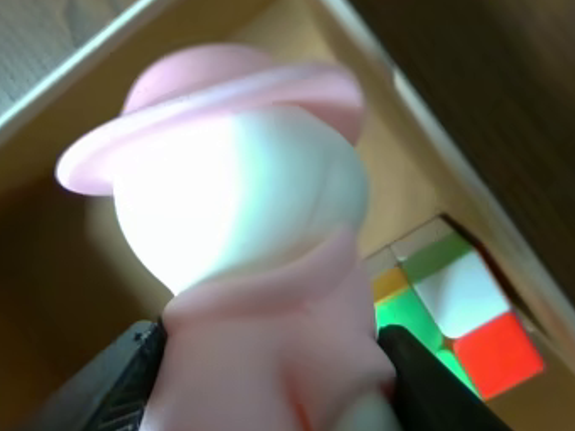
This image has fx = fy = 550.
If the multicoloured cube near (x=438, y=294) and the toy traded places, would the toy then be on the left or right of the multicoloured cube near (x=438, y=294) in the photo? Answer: right
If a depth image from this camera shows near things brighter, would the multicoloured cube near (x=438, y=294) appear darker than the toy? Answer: yes
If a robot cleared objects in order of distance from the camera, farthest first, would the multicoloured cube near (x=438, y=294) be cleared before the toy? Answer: yes
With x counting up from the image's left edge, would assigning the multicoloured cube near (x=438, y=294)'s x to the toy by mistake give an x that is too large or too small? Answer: too large
